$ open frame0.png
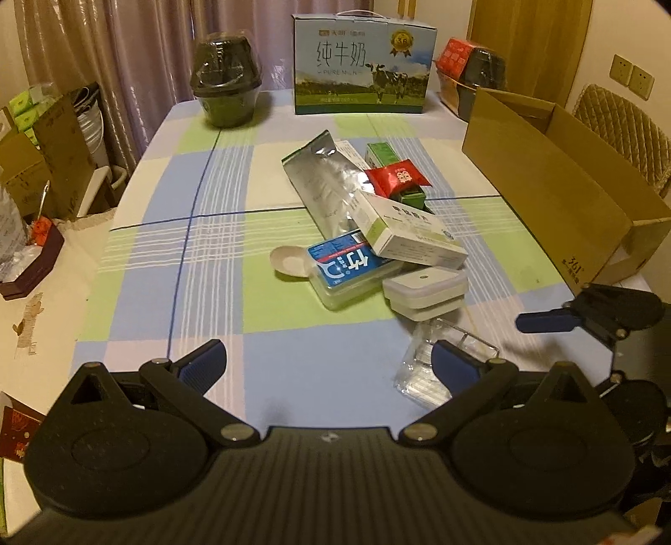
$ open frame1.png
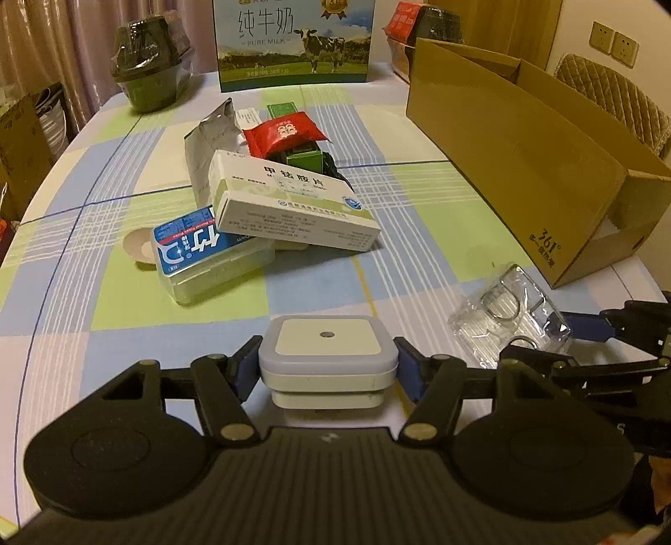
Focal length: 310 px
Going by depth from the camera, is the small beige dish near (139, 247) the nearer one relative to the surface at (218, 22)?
yes
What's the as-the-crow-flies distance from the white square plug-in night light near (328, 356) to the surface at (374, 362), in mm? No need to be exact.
18 mm
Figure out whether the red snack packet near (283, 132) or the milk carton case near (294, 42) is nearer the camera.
the red snack packet
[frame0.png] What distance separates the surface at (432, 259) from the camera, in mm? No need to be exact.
295 mm
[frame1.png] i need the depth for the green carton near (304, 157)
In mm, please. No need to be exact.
249 mm
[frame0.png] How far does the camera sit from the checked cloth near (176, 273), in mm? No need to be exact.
315 mm
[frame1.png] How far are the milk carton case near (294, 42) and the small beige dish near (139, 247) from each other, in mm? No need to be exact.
423 mm
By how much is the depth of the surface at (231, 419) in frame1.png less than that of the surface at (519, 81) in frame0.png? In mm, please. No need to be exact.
638 mm
